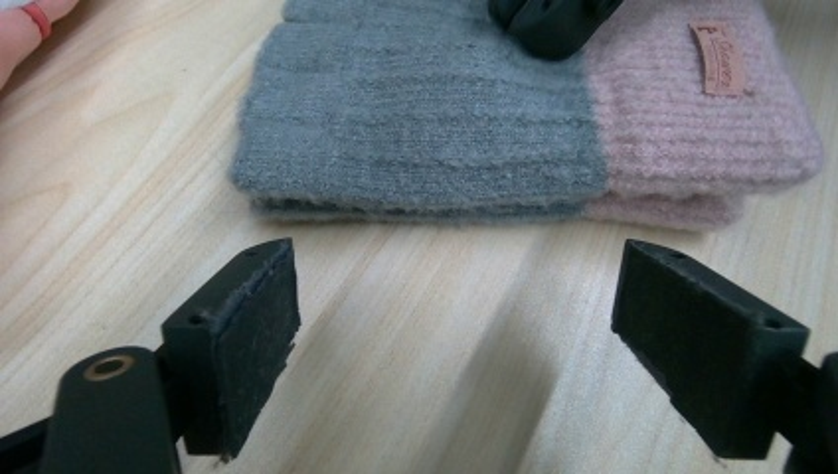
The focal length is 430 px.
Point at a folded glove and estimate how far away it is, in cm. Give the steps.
Pixel: (425, 109)
Edges: (242, 115), (807, 115)
Size in pixels = 807 - 242 = 565 px
Real size ≈ 15.9 cm
Depth = focal length · real size / size in pixels = 430 · 15.9 / 565 = 12.1 cm
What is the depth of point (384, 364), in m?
0.11
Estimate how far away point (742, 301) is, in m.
0.06
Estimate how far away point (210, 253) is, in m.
0.12
